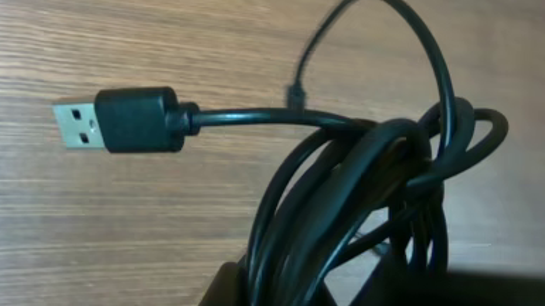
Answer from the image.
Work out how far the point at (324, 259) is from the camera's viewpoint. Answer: 7.8 cm
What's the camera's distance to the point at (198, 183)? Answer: 27.7 cm
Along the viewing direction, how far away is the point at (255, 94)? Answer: 29.6 cm
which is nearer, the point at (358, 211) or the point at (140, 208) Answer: The point at (358, 211)
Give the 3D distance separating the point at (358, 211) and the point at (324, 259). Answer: 1.2 cm
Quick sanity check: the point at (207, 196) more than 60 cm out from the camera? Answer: No
